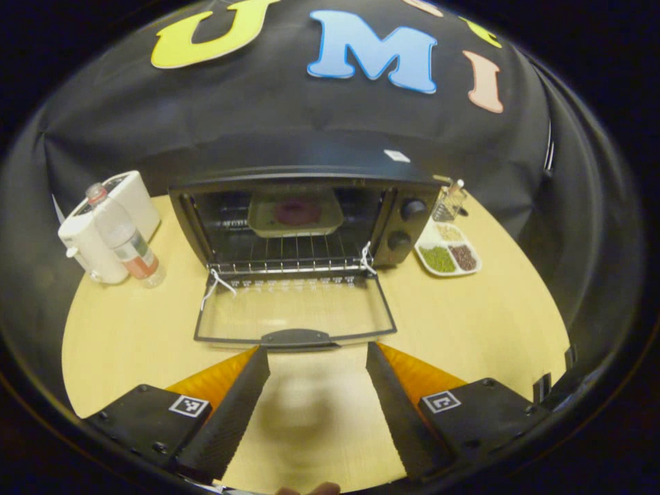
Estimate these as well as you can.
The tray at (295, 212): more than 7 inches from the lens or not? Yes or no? yes
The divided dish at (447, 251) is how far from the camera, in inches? The camera is 16.4 inches from the divided dish at (447, 251).
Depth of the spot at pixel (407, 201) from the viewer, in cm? It's 27.7 centimeters away.
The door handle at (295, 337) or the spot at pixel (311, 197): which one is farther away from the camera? The spot at pixel (311, 197) is the more distant one.
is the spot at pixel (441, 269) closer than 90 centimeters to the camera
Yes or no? yes
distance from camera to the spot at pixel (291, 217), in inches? Maybe 15.2 inches.
